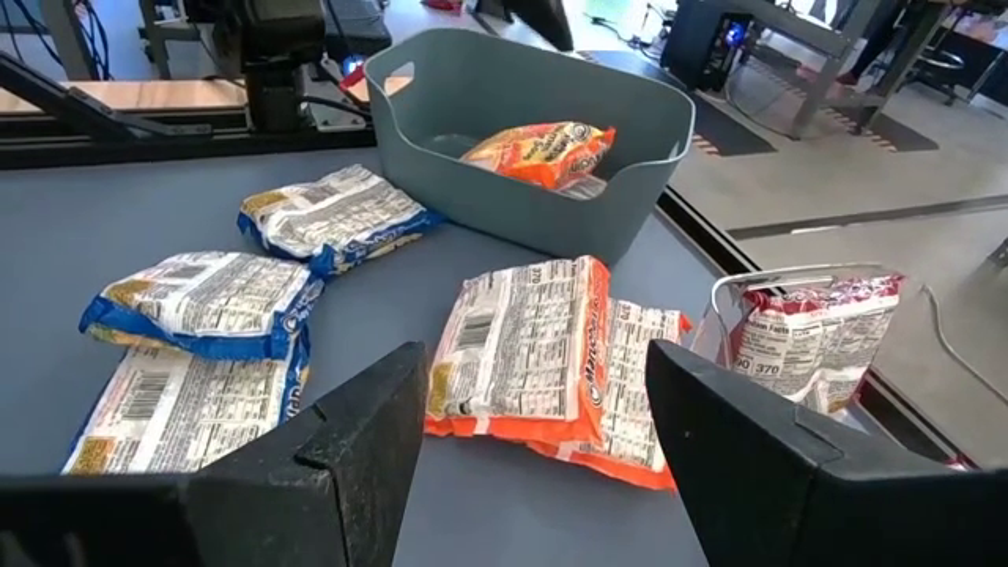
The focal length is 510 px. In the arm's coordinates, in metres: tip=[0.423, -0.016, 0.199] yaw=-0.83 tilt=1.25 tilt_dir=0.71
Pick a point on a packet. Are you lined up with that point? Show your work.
Packet: at (218, 304)
Spot straight below the gripper: below the image
Offset right in the image ≈ -0.153 m
Offset up in the image ≈ 0.133 m
Image right, in the arm's axes = (cos(yaw), sin(yaw)) = (cos(-0.83), sin(-0.83)) = (0.675, -0.738)
Image up, in the arm's axes = (-sin(yaw), cos(yaw)) = (0.738, 0.675)
Move = offset right × image right + offset up × image up = -0.153 × (0.675, -0.738) + 0.133 × (0.738, 0.675) = (-0.005, 0.203) m
New position = tip + move = (0.423, -0.016) + (-0.005, 0.203) = (0.418, 0.187) m
Length of the move = √((-0.005)² + 0.203²) = 0.203 m
Lined up (within 0.02 m)? 0.203 ≥ 0.02, so no
